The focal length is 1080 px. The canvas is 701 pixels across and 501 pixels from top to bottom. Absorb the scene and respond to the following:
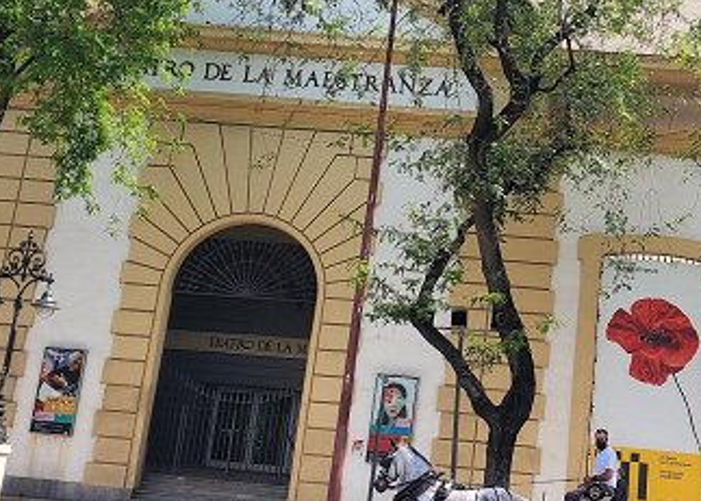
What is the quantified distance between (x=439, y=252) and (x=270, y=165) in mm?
6460

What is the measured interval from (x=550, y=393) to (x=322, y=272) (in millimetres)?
5005

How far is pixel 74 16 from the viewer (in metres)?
15.9

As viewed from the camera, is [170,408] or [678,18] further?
[170,408]

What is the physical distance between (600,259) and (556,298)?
111cm

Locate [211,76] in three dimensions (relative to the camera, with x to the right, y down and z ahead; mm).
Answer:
(-2794, -3549, 22397)

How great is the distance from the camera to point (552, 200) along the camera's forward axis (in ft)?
67.8

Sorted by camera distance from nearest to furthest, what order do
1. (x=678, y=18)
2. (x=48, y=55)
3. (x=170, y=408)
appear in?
(x=48, y=55) < (x=678, y=18) < (x=170, y=408)

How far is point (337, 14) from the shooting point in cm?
2023

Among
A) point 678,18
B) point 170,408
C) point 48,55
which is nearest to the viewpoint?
point 48,55

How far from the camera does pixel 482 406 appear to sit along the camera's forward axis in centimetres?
1658

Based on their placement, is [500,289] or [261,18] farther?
[261,18]

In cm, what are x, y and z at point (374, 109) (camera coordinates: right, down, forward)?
(48, -281, 2155)

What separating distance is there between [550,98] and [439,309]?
492 cm

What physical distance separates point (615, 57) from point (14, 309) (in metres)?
12.4

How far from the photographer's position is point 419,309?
16.2 metres

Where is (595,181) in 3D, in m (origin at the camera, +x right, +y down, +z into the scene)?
(4.61, -1.29, 19.97)

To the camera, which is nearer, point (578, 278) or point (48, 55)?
point (48, 55)

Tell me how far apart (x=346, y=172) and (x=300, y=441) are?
5.22 meters

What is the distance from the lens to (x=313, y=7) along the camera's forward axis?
1810 cm

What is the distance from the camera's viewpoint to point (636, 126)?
17.4 metres

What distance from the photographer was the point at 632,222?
791 inches

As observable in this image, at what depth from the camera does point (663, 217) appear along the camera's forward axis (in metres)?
19.9
